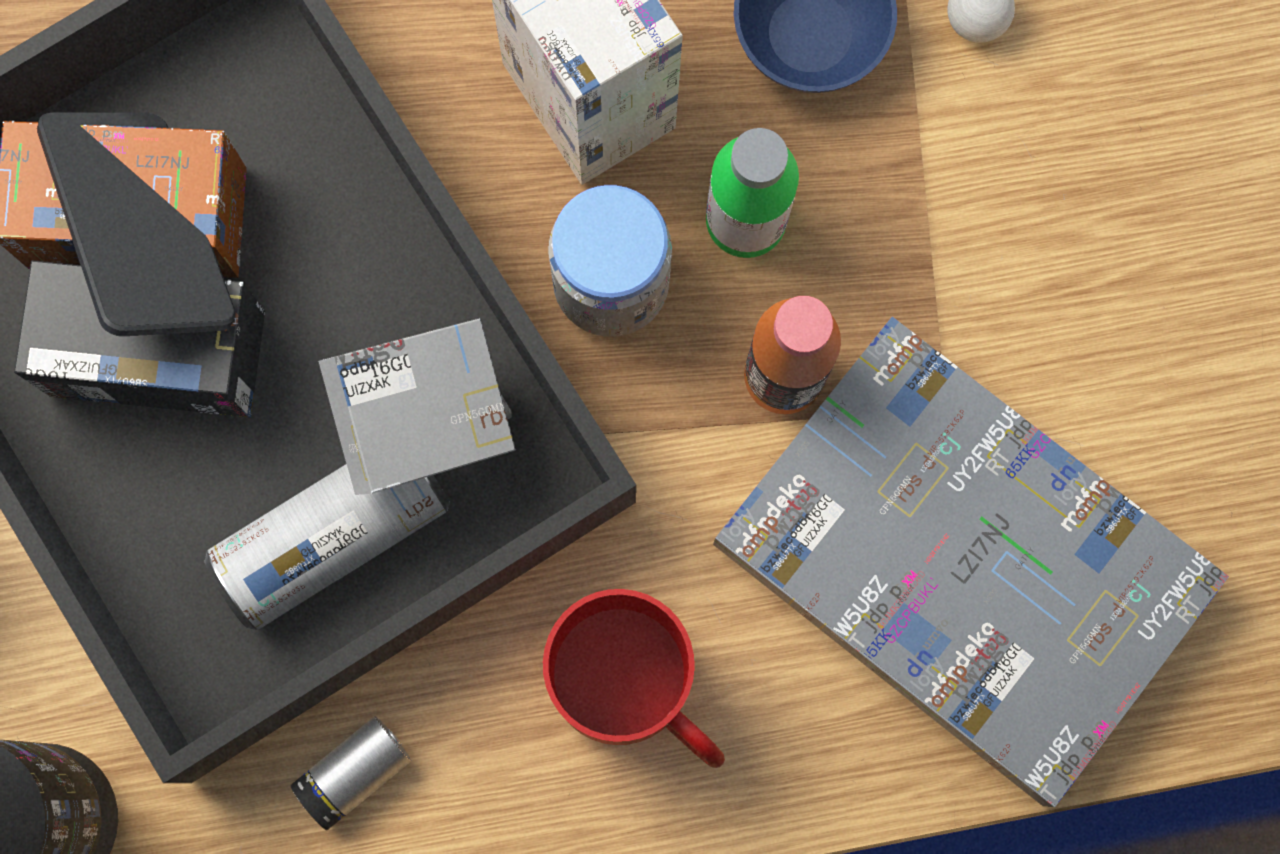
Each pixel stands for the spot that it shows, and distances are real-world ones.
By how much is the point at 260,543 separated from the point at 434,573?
0.348ft

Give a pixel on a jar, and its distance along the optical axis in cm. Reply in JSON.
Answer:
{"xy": [610, 260], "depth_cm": 116.5}

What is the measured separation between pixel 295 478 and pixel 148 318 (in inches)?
5.89

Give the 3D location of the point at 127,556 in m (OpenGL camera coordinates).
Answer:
(-0.296, -0.075, -1.232)

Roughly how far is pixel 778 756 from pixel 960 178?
1.183 ft

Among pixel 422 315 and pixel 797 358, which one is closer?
pixel 797 358

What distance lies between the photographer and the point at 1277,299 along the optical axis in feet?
4.16

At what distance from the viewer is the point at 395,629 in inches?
45.43

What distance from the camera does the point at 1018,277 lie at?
1.27 metres

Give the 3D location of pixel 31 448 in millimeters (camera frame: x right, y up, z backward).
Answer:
(-354, -13, -1242)

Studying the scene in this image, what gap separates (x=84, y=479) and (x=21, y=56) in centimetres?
24.4

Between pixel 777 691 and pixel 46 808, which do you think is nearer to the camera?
pixel 46 808

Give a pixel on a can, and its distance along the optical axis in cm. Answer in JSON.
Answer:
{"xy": [315, 543], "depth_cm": 118.1}

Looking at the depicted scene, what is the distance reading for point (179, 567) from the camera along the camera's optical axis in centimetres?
123.1

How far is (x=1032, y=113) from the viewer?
128.5cm

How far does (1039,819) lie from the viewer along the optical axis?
1.61 meters

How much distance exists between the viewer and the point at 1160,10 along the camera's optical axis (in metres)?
1.30

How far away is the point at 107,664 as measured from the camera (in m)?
1.15

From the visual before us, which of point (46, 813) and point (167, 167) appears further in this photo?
point (167, 167)
